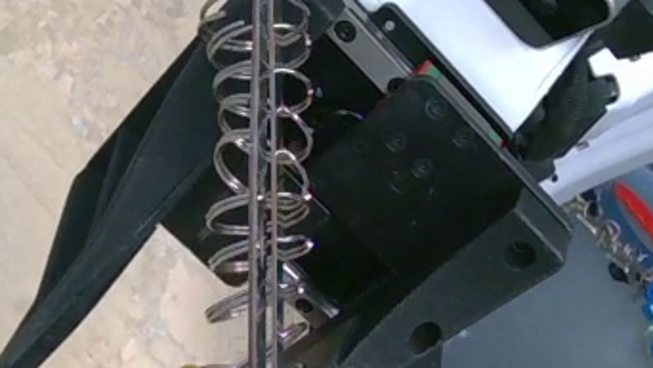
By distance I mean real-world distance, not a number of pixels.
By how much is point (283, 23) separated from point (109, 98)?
422 mm

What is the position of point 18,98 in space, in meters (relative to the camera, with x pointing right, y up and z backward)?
(-0.203, 0.056, -0.548)

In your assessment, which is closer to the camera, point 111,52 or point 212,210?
point 212,210

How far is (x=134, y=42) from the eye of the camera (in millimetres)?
623

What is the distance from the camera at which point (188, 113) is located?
0.200 metres

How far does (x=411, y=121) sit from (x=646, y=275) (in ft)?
2.522

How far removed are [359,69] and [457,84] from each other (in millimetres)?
26

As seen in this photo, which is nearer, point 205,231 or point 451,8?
point 451,8

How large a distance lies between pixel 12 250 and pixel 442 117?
0.372 metres

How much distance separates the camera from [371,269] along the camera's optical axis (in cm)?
23.8

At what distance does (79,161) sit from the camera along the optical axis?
555mm

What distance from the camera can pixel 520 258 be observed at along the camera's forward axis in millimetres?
209

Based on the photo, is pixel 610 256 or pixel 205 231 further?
pixel 610 256

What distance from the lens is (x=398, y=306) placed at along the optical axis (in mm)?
210

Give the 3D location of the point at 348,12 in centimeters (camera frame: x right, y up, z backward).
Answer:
(0.5, 4.2, -20.6)

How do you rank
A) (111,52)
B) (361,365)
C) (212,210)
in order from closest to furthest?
(361,365) < (212,210) < (111,52)

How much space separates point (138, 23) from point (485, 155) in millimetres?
476

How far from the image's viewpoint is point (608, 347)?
2.673 ft

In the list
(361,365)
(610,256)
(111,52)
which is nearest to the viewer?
(361,365)

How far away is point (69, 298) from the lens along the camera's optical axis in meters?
0.187

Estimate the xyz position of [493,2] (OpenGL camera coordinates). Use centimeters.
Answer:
(4.2, 4.6, -21.2)

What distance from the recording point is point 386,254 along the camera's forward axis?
0.752ft

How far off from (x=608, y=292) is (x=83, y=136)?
56.4 cm
